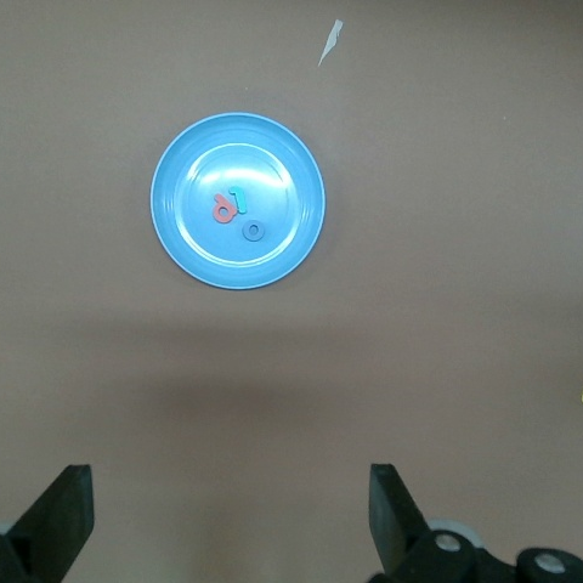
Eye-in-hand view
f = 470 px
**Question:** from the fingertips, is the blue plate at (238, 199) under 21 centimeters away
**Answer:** no

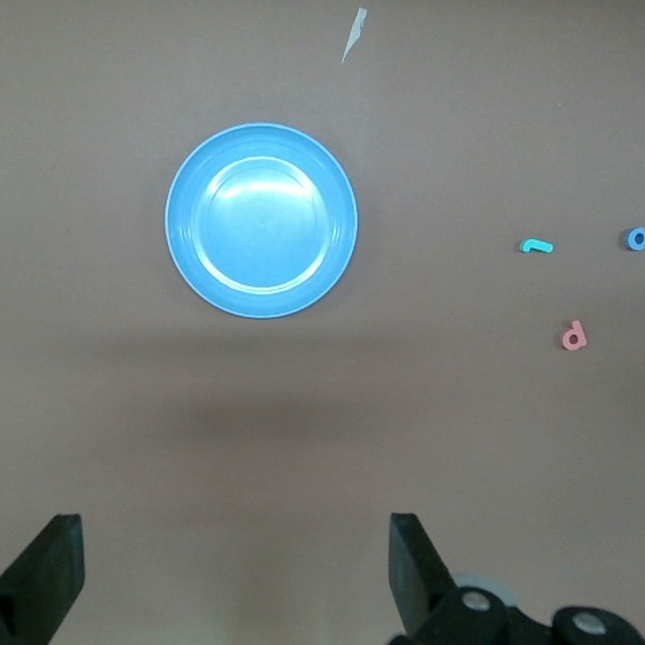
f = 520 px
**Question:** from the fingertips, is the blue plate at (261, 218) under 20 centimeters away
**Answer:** no

